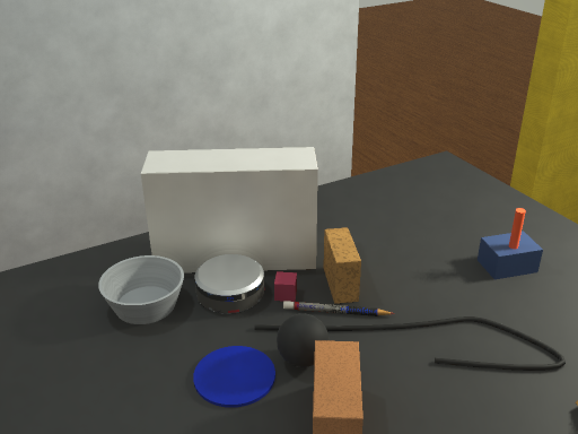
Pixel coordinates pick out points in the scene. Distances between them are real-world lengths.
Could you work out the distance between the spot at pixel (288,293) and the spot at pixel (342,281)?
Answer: 2.7 in
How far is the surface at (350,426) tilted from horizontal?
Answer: 90°
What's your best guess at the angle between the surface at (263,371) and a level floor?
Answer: 0°
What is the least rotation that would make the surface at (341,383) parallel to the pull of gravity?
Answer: 90°
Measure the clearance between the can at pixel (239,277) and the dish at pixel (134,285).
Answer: 0.6 in
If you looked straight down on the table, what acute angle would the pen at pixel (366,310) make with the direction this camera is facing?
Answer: 82°
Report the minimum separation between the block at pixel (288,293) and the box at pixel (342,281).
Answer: 1.6 in
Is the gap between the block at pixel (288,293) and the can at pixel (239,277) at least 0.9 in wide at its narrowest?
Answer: Nope
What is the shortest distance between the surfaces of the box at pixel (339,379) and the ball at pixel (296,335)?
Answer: 0.5 in
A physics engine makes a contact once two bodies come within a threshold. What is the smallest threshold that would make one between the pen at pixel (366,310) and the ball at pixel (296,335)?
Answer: 2.2 in
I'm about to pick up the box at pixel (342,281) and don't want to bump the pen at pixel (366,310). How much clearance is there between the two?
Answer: 0.4 in
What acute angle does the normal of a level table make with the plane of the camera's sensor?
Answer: 31°
